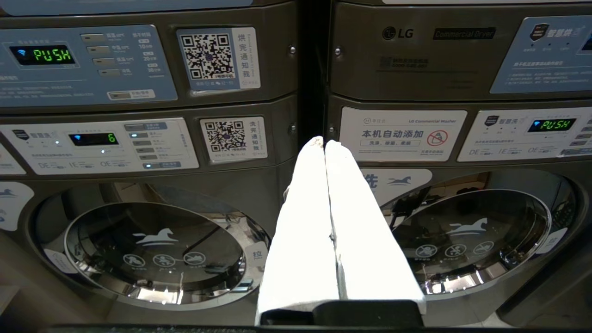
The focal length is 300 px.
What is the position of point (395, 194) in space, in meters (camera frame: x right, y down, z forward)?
(0.192, 0.047, 0.592)

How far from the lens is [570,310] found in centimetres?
100.3

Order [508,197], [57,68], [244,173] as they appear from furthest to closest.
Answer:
[508,197] → [244,173] → [57,68]

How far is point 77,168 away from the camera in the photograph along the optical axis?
510 millimetres

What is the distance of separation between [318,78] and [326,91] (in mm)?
30

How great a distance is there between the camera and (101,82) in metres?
0.408

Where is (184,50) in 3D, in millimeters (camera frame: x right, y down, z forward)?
(-143, -152, 389)

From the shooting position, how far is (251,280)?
81.8cm

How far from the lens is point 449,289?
2.826 feet

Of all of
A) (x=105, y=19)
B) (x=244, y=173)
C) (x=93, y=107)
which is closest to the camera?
(x=105, y=19)

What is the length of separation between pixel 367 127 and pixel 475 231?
44.2 centimetres

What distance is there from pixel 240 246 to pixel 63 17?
1.713 ft

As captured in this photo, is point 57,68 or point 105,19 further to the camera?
point 57,68

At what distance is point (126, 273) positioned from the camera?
2.544 feet

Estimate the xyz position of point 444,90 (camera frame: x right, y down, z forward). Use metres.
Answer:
(0.212, -0.114, 0.436)

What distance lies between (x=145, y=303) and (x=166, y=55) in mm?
728

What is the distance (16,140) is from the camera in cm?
47.3

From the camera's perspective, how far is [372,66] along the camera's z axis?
0.414m

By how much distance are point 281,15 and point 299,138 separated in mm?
219

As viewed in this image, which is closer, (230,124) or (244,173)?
(230,124)

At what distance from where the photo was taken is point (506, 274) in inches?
33.03

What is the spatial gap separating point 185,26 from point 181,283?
0.676m

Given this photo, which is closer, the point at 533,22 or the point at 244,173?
the point at 533,22
